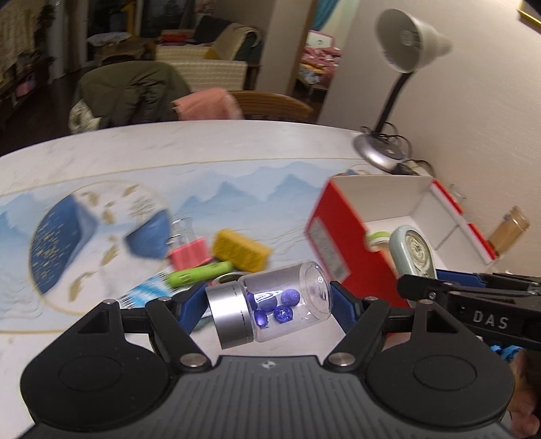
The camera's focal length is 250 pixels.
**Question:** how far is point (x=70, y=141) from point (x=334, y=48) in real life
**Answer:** 4.56m or so.

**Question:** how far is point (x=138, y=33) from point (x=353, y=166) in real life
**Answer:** 4.87m or so.

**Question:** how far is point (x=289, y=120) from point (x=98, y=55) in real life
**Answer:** 3.20m or so.

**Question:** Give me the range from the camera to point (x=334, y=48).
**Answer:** 3.56m.

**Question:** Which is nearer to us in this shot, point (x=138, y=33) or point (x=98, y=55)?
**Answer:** Point (x=98, y=55) is closest.

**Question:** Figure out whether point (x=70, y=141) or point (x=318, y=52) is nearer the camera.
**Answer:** Pretty sure it's point (x=70, y=141).

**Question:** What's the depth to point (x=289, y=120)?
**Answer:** Estimated at 0.80m.

